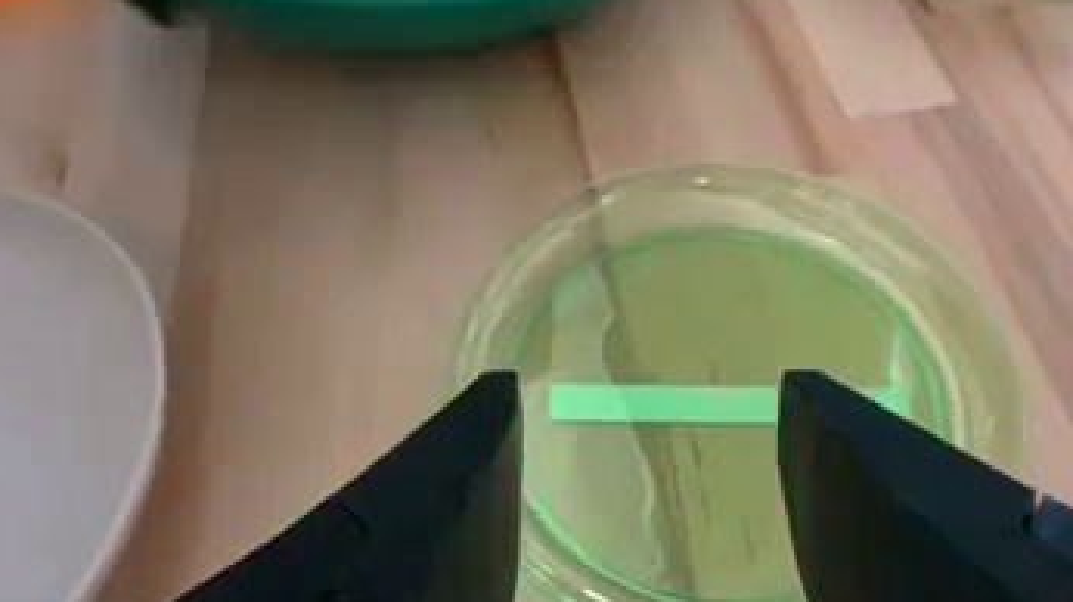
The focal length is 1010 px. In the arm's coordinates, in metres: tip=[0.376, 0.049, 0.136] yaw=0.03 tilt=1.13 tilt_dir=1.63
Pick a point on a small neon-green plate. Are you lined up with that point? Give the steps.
Small neon-green plate: at (727, 389)
Spot straight below the gripper: below the image
Error right in the image ≈ 0.022 m
Error up in the image ≈ 0.100 m
Image right, in the arm's axes = (cos(yaw), sin(yaw)) = (cos(0.03), sin(0.03)) = (1.000, 0.030)
Image up, in the arm's axes = (-sin(yaw), cos(yaw)) = (-0.030, 1.000)
Move = error right * image right + error up * image up = 0.022 * (1.000, 0.030) + 0.100 * (-0.030, 1.000) = (0.019, 0.101) m
New position = tip + move = (0.376, 0.049) + (0.019, 0.101) = (0.395, 0.150) m
Length of the move = sqrt(0.019^2 + 0.101^2) = 0.103 m
Lined up (within 0.02 m)? 0.103 >= 0.02, so no
